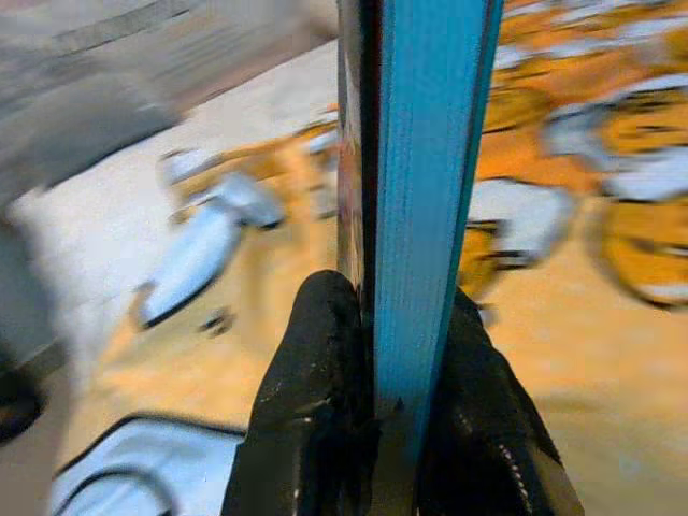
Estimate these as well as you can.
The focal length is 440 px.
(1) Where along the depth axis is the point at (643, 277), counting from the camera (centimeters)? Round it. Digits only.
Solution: 27
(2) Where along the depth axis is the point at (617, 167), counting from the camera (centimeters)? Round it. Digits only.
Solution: 37
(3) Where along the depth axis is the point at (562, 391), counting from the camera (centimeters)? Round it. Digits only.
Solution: 23
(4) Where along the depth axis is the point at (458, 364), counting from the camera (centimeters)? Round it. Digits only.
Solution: 7
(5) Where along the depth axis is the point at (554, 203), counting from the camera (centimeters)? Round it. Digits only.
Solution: 35
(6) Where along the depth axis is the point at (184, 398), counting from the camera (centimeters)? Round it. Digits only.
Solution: 28
